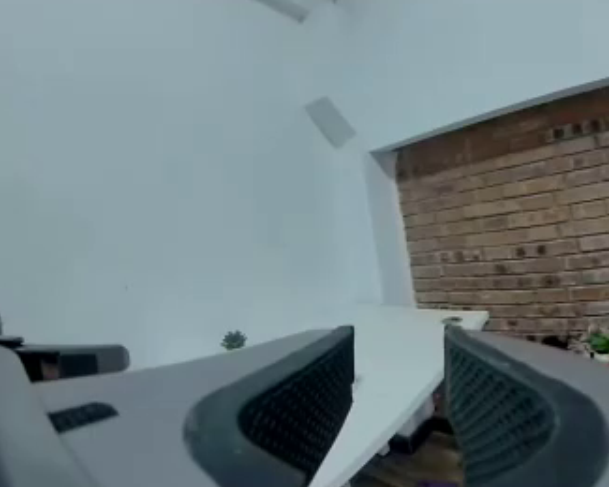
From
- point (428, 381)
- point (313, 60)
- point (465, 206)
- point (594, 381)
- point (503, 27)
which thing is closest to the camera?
point (594, 381)

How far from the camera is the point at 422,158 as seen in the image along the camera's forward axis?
1.09m

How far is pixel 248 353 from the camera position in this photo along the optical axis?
98mm

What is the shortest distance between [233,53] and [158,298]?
85.1cm

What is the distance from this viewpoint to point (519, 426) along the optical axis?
0.188 ft

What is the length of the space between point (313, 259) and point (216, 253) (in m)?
0.37

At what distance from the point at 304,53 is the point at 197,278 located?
1.02 m

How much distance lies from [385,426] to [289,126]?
3.356ft

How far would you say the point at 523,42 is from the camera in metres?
0.55

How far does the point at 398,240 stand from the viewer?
119.8cm

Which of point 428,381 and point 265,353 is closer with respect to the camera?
point 265,353

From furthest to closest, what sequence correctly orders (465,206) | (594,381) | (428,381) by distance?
(465,206) → (428,381) → (594,381)

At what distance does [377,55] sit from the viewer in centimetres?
100.7

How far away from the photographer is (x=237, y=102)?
95.9 cm

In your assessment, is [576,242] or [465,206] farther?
[465,206]

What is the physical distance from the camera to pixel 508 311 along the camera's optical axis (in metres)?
0.88

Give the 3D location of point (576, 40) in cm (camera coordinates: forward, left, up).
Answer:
(42.7, -75.3, 58.7)

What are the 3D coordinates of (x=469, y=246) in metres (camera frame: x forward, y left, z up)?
(0.974, -0.626, -0.030)

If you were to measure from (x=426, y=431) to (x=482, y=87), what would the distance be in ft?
5.03

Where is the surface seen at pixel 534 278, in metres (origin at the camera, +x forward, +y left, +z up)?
(0.783, -0.785, -0.159)

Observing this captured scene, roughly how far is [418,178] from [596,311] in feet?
2.86

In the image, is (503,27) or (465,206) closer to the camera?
(503,27)

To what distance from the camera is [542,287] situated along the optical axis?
0.77 m
